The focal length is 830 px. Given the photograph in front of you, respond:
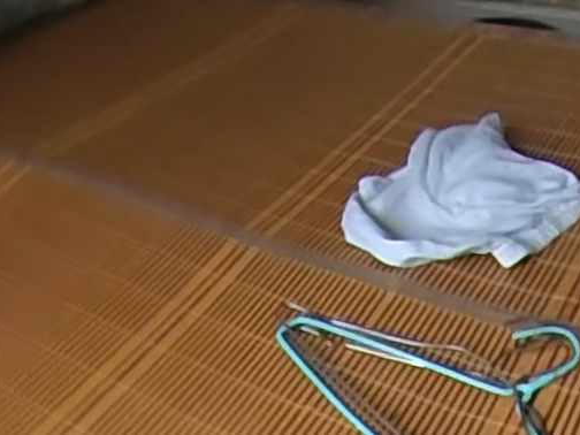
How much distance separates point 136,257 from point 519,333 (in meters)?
0.40

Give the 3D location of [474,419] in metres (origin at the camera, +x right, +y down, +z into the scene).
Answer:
(0.155, 0.170, 0.697)

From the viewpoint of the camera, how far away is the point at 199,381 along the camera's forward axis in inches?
29.69

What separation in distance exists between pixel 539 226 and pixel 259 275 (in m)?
0.30

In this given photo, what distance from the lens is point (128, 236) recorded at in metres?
0.91

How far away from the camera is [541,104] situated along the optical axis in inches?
43.13

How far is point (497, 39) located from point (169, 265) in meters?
0.68

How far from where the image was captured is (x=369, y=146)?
1052 mm

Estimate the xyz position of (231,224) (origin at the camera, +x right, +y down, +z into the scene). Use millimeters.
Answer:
(-65, 8, 929)

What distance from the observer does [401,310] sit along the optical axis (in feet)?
2.66

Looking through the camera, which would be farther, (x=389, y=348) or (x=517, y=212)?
(x=517, y=212)

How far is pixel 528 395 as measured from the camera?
2.295 ft

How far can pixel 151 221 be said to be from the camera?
0.93m

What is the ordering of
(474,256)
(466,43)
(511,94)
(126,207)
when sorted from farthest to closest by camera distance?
(466,43)
(511,94)
(126,207)
(474,256)

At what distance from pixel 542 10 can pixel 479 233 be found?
140.1 cm

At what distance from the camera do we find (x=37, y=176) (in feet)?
3.29

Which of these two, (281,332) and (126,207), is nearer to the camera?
(281,332)

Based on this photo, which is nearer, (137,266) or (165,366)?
(165,366)

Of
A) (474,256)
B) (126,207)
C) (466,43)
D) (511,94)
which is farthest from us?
(466,43)

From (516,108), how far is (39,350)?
0.67m

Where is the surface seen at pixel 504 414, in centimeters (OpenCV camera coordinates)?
(17.9, 16.5, 69.3)

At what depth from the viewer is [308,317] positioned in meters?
0.79

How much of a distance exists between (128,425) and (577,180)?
0.54 m
